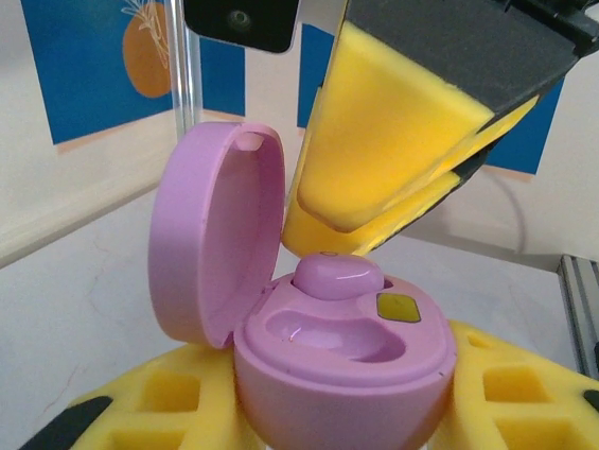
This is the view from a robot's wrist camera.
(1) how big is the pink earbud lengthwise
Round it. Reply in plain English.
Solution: The object referred to as the pink earbud is roughly 2 cm long.
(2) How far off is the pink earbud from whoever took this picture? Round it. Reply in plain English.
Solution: The picture puts the pink earbud at a depth of 9 cm.
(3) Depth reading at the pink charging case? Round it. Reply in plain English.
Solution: The camera sees the pink charging case at a depth of 7 cm.
